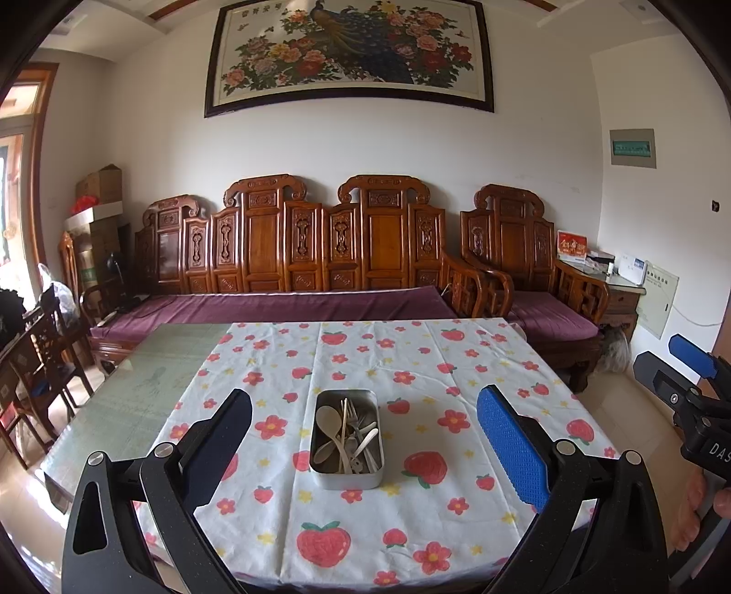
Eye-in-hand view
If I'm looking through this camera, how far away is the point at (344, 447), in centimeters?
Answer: Looks like 46.7 cm.
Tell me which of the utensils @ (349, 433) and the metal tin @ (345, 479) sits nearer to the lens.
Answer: Closer: the metal tin
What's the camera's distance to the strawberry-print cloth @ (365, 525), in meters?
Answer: Close to 0.340 m.
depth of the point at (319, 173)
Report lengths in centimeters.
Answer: Approximately 147.2 cm.
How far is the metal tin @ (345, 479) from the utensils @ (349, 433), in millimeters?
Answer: That's roughly 121 mm.
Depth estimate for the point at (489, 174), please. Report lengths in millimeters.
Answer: 1474 mm.
